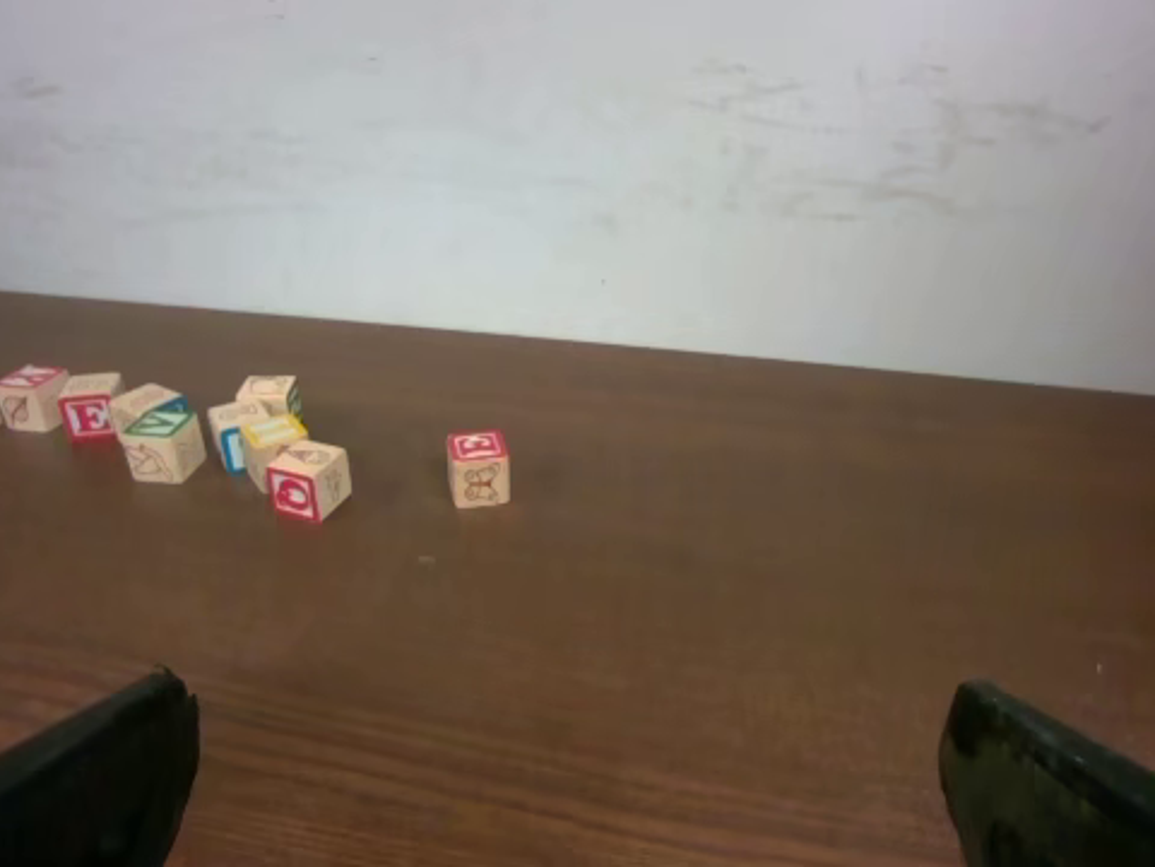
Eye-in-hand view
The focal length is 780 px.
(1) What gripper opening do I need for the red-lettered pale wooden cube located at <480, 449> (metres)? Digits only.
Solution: 0.032
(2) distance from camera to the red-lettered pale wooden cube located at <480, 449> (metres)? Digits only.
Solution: 0.421
